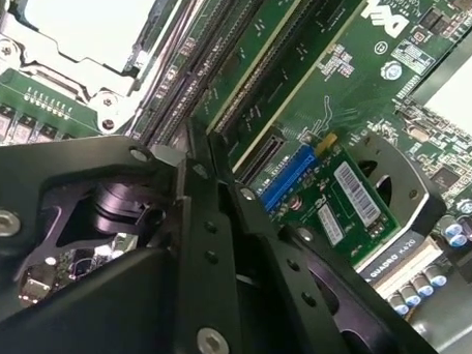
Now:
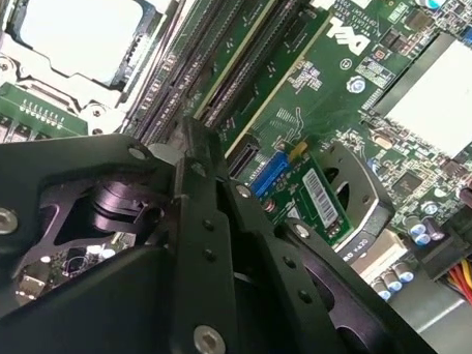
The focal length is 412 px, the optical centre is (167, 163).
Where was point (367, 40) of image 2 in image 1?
[406, 21]
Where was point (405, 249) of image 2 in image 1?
[440, 251]
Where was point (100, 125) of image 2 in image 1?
[111, 116]
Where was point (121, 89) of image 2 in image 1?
[135, 76]
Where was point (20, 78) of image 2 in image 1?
[24, 63]
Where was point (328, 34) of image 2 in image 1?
[363, 14]
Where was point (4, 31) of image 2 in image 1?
[7, 11]
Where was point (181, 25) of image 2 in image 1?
[201, 4]
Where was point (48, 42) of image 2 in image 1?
[55, 24]
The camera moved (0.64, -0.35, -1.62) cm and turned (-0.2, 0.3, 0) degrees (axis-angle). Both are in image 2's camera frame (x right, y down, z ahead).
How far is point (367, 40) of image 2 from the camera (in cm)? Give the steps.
Same point in image 1: (406, 21)
Lens distortion: small
Without the rotation = (406, 21) rotated by (0.2, -0.3, 0) degrees = (403, 20)
Shift in x = 403 − 367 = 36 px
Pixels from centre = 403 − 167 = 236 px
Depth = (focal length × move right − pixels from centre × move ahead) / shift = (412 × 0.64 − 236 × (-1.62)) / 36 = (263.68 − (-382.32)) / 36 = 646 / 36 = 17.9 cm
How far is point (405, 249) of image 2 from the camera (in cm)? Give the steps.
Same point in image 1: (440, 251)
Lens distortion: too large to triangulate
Depth ≈ 21.9 cm
